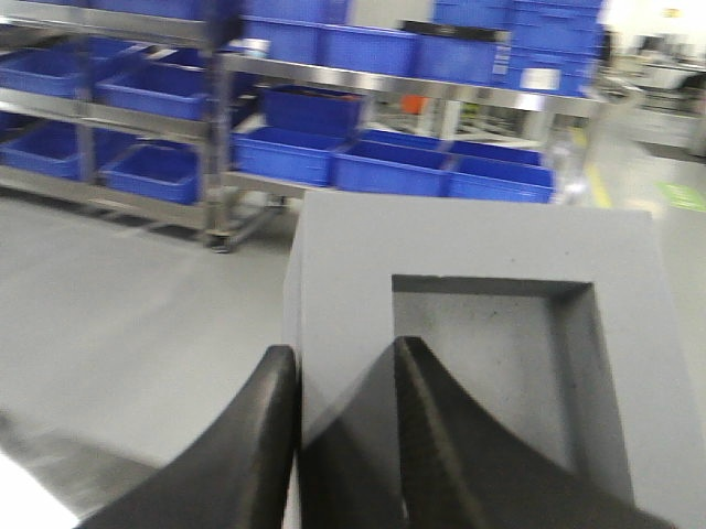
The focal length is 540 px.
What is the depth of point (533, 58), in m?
2.051
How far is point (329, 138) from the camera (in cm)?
256.8
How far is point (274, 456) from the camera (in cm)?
8.3
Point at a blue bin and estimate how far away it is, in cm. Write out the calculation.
Pixel: (371, 168)
Edges: (335, 165), (446, 172)
Apparent size = √((446 − 335)² + (172 − 165)²) = 111 px
True size ≈ 46.6 cm
Distance from the camera = focal length × true size / apparent size = 540 × 46.6 / 111 = 226.7 cm
